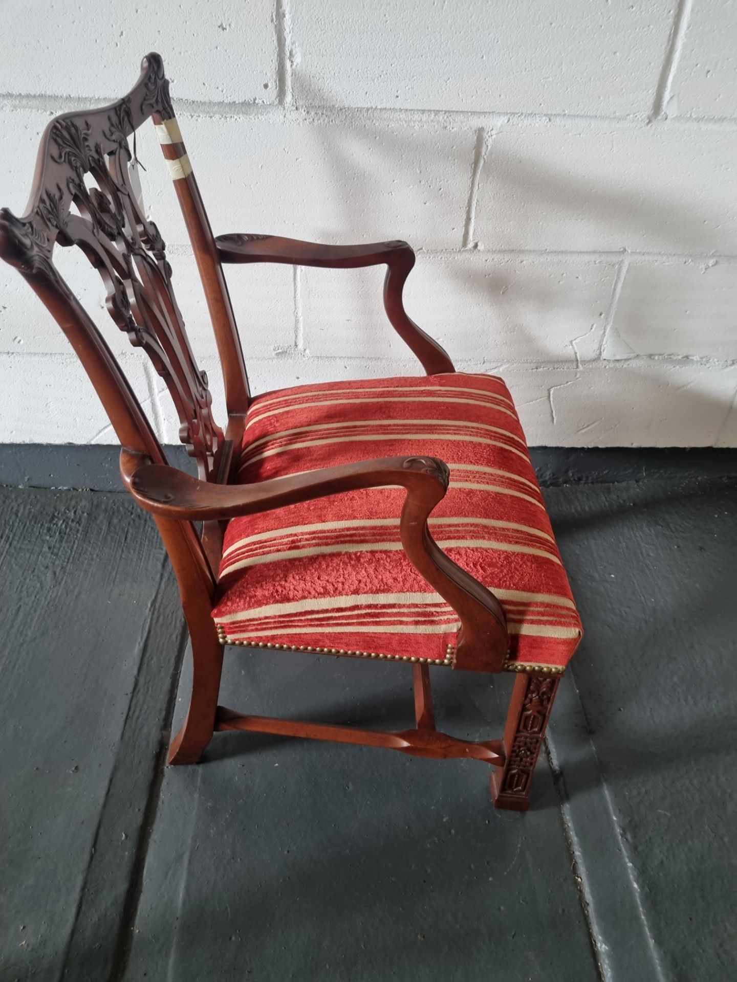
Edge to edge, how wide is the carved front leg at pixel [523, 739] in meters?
0.06
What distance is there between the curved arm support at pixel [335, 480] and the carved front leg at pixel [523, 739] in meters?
0.56
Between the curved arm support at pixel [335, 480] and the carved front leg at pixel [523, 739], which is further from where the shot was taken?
carved front leg
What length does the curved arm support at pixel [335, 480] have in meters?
0.51
